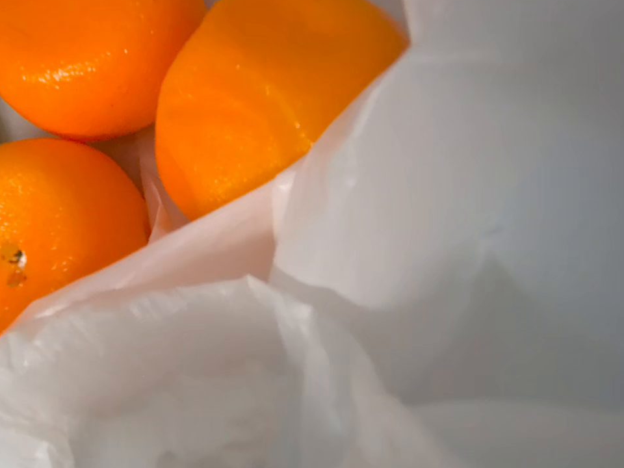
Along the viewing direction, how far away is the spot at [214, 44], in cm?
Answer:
Approximately 10.9 centimeters.
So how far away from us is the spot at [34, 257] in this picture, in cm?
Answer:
Approximately 10.6 centimeters.
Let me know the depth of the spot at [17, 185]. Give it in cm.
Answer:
Approximately 10.6 centimeters.
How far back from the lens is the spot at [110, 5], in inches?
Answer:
Approximately 4.2 inches.
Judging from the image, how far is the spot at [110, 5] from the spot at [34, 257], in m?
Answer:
Approximately 0.066 meters.
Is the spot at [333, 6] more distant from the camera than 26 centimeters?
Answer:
Nope.
